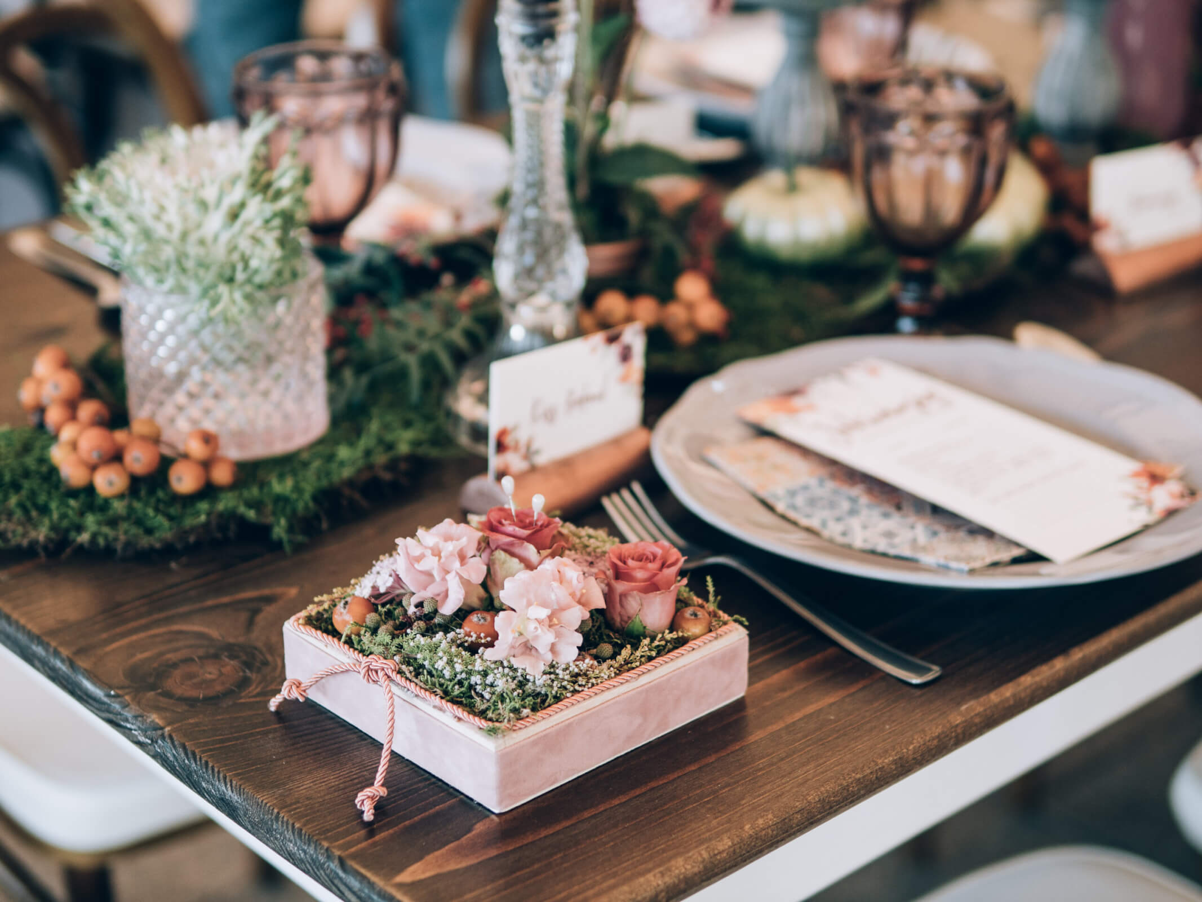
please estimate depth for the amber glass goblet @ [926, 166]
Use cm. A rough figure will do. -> It's roughly 103 centimetres from the lens.
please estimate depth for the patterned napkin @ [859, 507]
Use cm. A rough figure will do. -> It's roughly 84 centimetres from the lens.
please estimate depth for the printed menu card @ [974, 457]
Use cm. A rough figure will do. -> It's roughly 87 centimetres from the lens.
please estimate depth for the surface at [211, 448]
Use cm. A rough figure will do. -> It's roughly 85 centimetres from the lens.
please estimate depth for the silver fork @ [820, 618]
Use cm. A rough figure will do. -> It's roughly 78 centimetres from the lens.
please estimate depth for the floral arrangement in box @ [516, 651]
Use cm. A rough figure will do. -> It's roughly 67 centimetres from the lens.
